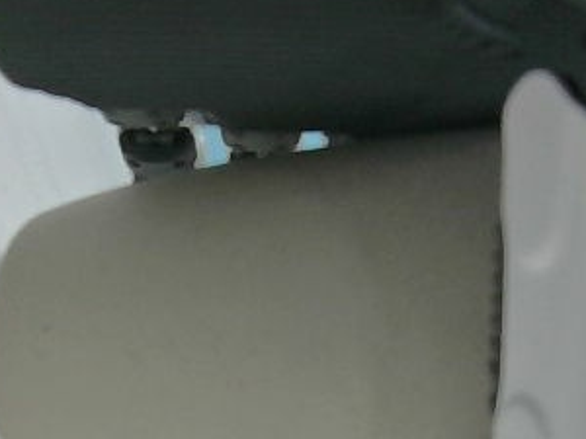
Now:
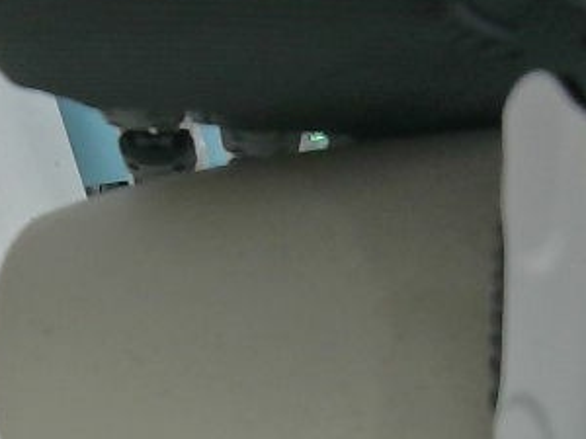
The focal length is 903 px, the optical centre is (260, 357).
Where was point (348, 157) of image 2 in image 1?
on the gripper
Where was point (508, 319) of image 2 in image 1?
on the gripper
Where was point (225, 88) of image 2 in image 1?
on the gripper
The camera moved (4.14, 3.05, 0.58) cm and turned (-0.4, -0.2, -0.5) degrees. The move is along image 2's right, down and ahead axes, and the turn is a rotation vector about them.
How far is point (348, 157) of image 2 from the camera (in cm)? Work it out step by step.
Same point in image 1: it moves with the camera, so can't triangulate
Depth ≈ 11.7 cm
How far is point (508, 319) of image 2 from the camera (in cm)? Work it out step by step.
Same point in image 1: it moves with the camera, so can't triangulate
Depth ≈ 8.5 cm
